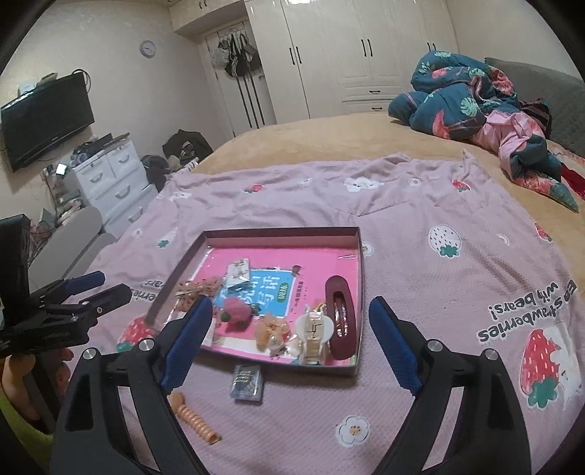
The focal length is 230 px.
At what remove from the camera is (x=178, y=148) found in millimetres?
1938

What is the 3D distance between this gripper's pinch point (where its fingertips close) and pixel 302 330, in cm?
10.5

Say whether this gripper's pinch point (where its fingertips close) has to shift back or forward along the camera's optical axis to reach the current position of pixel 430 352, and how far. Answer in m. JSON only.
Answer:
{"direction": "back", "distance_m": 0.064}

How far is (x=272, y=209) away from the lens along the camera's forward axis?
49.4cm

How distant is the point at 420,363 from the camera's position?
6.4 centimetres

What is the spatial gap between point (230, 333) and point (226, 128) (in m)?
3.480

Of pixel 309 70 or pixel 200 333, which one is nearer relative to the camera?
pixel 200 333

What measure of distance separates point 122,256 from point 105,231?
90.0cm

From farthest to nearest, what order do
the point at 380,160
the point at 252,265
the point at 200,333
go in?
1. the point at 380,160
2. the point at 252,265
3. the point at 200,333

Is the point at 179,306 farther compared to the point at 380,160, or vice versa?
the point at 380,160

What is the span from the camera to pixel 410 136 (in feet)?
2.793

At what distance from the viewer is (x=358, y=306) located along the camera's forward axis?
0.262 meters

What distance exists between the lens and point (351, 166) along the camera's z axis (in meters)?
0.581

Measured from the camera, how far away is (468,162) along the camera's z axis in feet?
1.559

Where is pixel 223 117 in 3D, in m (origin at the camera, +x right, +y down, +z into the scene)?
(-1.022, -1.863, 2.954)

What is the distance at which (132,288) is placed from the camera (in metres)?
0.387

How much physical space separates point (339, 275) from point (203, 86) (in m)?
3.393

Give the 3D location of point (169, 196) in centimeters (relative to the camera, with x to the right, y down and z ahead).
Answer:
(-43.8, -15.7, 72.0)

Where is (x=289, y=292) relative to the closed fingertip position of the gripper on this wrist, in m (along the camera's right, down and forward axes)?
(-0.002, 0.040, 0.190)

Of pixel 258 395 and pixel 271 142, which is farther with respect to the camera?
pixel 271 142

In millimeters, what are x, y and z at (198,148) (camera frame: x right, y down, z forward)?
(-948, -940, 2034)

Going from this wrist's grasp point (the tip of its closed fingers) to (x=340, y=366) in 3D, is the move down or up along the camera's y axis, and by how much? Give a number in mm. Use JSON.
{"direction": "down", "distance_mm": 86}

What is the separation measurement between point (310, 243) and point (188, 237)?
285 millimetres

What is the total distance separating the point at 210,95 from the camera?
8.734ft

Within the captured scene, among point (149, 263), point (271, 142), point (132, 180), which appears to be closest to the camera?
point (149, 263)

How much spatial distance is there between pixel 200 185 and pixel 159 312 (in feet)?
1.721

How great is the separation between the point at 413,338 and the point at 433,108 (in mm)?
1158
